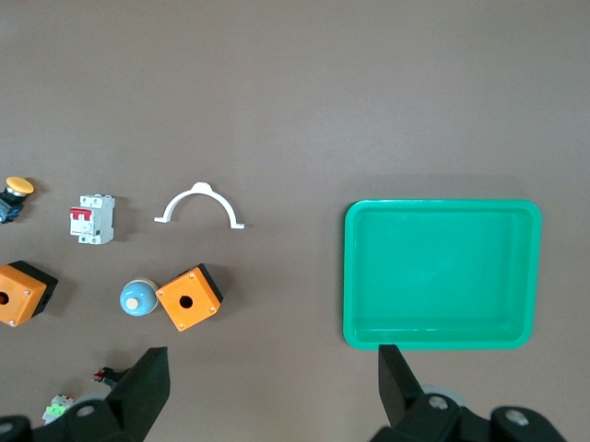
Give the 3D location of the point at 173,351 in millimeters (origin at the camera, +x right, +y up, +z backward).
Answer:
(-226, -237, -651)

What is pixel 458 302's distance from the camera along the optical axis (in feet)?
2.097

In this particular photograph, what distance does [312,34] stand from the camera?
580 mm

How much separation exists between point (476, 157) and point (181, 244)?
1.744 ft

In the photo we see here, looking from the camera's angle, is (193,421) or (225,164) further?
(193,421)

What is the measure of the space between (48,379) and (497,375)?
2.743ft

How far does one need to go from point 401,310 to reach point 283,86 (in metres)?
0.442

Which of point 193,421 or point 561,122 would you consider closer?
point 561,122

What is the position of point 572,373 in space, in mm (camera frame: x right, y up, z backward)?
(513, -281, -657)

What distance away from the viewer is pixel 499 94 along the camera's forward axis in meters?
0.593

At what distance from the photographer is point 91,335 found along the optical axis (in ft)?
2.123

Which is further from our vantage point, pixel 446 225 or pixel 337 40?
pixel 446 225

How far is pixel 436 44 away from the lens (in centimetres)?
58.2

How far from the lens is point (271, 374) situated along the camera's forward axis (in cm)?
65.7

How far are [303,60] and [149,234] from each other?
1.299 feet

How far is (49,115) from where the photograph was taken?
1.955 ft

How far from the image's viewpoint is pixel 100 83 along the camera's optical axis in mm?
589
